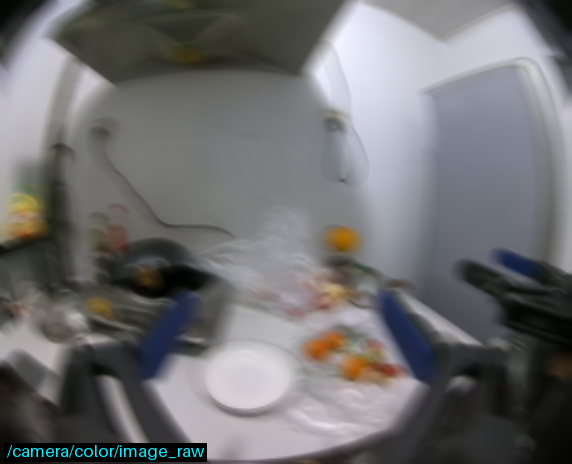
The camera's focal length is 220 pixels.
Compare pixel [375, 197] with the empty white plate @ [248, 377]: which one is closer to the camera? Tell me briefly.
Should be the empty white plate @ [248, 377].
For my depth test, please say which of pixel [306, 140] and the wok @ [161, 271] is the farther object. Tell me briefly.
Pixel [306, 140].
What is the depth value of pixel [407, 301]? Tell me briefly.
It's about 0.612 meters away.
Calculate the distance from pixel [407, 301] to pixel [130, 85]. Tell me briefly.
Estimated: 1.390 meters.
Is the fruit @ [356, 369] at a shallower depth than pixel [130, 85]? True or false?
True.
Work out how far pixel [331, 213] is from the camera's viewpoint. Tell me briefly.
Roughly 0.858 meters.
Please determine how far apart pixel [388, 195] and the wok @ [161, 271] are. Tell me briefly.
Roughly 0.913 meters in a straight line.
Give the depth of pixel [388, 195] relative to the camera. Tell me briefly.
Roughly 0.890 meters.
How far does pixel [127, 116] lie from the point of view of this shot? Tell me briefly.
Maybe 0.649 meters.
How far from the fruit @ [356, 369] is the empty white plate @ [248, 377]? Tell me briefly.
Estimated: 0.190 meters.
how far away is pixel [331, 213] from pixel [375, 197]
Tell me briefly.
0.219 meters or so.
